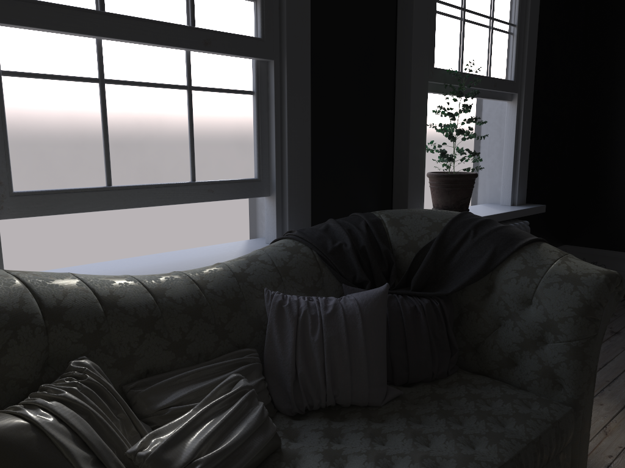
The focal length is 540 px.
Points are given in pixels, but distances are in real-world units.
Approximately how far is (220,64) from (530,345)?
197cm

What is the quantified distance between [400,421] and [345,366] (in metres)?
0.28

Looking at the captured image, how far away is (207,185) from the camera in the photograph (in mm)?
2714

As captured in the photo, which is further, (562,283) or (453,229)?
(453,229)

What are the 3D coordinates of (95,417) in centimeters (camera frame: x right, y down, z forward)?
(-59, 47, 146)

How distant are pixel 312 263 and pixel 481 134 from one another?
10.9ft

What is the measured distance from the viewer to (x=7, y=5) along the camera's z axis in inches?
77.4

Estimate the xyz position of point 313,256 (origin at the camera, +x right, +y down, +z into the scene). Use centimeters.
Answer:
(0, 6, 247)

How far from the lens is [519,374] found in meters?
2.37

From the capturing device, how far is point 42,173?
220 cm

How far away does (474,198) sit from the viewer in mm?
5259

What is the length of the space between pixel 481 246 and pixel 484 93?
2.41 meters

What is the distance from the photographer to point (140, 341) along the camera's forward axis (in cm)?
185

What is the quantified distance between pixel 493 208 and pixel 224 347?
3369mm

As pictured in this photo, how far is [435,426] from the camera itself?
6.47 ft

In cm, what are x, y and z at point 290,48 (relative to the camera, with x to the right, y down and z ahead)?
(-12, -104, 286)

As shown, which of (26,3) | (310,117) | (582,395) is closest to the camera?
(26,3)

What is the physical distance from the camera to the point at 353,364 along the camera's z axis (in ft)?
6.81

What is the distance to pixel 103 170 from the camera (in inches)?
93.3

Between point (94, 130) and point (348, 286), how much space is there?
129cm

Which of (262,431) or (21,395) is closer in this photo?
(21,395)

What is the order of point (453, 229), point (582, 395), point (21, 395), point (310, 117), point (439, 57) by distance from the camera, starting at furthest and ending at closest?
point (439, 57), point (310, 117), point (453, 229), point (582, 395), point (21, 395)

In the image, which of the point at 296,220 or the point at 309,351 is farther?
the point at 296,220
